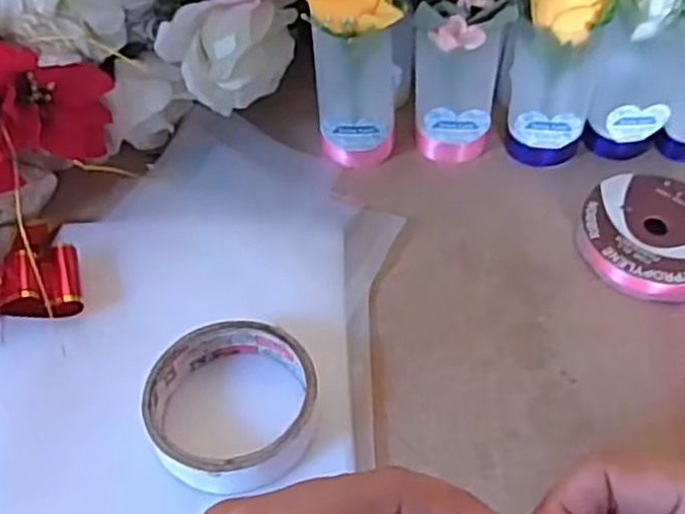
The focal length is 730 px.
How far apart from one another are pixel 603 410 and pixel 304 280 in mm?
189

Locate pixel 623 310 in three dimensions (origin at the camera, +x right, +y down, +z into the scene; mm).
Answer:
(173, 33, 437)

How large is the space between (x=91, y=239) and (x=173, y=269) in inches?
2.18

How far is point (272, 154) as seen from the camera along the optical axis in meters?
0.53

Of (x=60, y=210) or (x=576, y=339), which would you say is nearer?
(x=576, y=339)

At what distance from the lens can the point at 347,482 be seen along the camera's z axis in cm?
18.9

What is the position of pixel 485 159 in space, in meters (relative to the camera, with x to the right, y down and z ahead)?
(0.107, -0.072, 0.537)

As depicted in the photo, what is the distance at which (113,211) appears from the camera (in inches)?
19.13

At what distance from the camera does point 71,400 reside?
39.4 centimetres

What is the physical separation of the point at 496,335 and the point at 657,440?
0.10 meters

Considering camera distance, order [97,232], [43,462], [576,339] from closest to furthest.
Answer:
[43,462] < [576,339] < [97,232]

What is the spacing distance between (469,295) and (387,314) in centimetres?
5.3

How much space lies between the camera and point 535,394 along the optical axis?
40.3 cm

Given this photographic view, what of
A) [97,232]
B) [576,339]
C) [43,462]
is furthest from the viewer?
[97,232]

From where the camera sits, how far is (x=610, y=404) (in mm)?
396

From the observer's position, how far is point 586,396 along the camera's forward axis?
400 millimetres

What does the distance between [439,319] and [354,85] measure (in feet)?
0.56

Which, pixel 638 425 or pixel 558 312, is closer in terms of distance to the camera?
pixel 638 425

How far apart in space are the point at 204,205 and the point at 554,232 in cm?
23.4

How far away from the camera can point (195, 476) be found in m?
0.36

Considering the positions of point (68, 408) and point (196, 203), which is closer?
point (68, 408)

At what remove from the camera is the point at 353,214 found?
1.604 ft

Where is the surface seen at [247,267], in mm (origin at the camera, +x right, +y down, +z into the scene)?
(-58, 6, 456)
